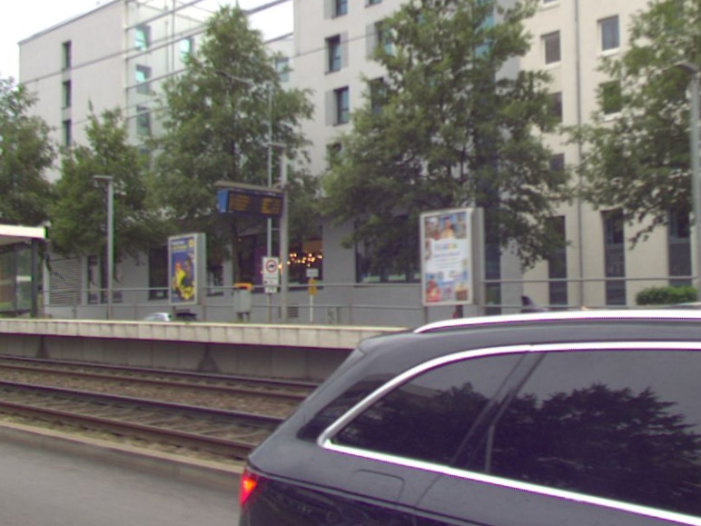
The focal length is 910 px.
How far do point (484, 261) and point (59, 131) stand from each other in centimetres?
5746

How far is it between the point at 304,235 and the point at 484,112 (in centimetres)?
1296

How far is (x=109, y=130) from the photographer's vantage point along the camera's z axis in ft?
172

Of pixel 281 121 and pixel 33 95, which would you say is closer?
pixel 281 121

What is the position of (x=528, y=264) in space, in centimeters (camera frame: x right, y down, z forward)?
(651, 5, 3244)

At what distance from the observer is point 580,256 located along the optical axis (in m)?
37.5

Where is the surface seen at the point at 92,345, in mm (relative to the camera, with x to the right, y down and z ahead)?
(-6933, 2178, 25255)

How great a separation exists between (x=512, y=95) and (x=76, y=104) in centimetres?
4253

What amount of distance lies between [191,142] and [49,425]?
3056cm

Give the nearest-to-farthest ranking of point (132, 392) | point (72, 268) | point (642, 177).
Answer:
point (132, 392) → point (642, 177) → point (72, 268)

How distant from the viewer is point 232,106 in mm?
44678

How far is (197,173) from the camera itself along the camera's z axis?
42.6 metres

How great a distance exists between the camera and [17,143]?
61.8 m

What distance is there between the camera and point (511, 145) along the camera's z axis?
36.1 m

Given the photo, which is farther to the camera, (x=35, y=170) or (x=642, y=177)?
(x=35, y=170)

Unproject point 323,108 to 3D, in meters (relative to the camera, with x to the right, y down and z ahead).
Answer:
(-1.34, -8.05, 49.07)

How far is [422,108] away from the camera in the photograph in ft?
105

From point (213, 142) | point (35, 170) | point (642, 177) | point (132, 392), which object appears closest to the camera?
point (132, 392)

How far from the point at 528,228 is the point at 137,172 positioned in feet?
86.9

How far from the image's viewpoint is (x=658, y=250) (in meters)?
35.1

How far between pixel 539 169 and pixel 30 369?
18081mm

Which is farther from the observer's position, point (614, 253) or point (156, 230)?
point (156, 230)

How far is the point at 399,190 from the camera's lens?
100 feet
